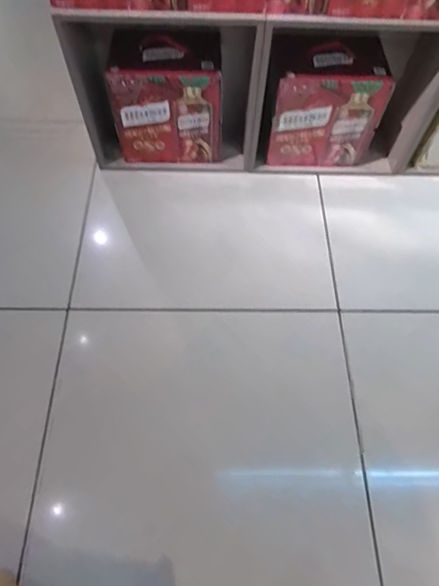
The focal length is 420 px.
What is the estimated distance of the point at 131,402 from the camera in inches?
38.02

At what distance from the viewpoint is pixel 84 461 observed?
94.2cm

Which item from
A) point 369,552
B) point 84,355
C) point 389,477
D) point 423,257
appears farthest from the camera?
point 423,257

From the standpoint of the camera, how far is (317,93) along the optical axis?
92.9cm

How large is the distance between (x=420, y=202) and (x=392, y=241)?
0.430 ft

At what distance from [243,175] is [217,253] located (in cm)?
22.0

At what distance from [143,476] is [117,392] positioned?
7.80 inches

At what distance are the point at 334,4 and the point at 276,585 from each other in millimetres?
1073

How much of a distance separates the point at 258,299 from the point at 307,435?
1.124ft

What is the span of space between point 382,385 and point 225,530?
0.48m

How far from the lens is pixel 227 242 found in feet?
3.63

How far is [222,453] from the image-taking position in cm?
93.5

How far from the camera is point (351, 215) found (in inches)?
43.42

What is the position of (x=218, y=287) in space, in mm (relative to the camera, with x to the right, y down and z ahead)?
(-2, -15, 1096)

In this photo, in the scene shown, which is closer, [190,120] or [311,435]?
[311,435]

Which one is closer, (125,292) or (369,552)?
(369,552)

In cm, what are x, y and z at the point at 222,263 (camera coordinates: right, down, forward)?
(0.9, -7.8, 110.2)

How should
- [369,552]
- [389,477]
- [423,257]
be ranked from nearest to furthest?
[369,552], [389,477], [423,257]

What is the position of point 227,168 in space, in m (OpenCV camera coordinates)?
(0.023, -0.334, 1.124)

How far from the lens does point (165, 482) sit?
0.94 meters

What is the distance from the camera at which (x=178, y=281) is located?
1.11m

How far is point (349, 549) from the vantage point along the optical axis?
745 mm
